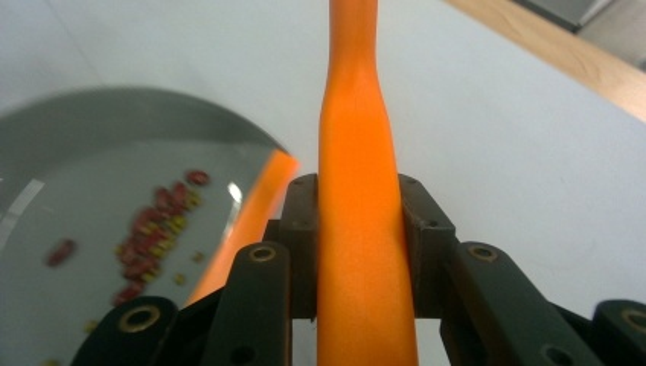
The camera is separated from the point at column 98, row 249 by 0.18 meters.
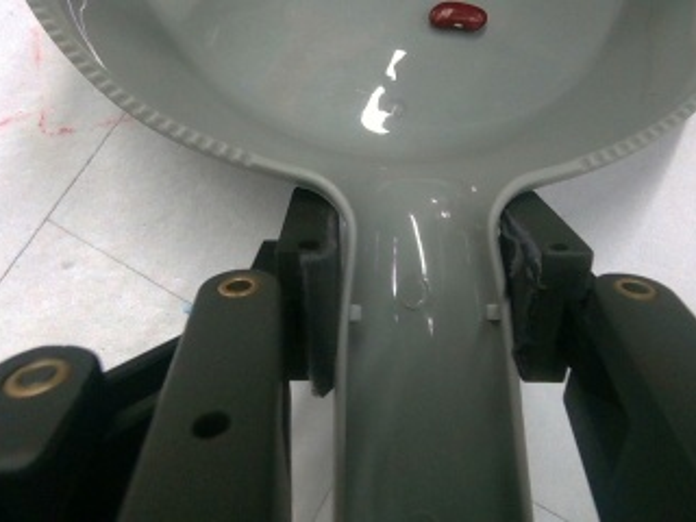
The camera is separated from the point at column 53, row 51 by 0.13 meters.
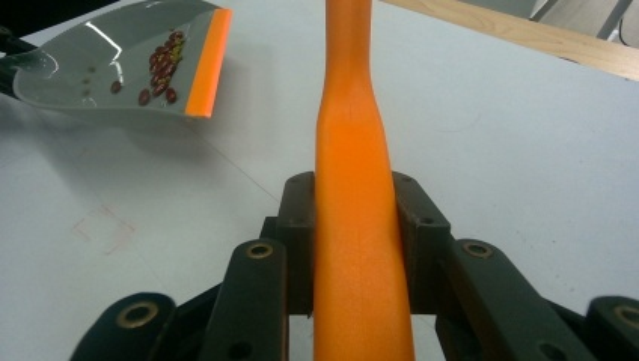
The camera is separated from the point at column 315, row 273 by 0.08 meters.
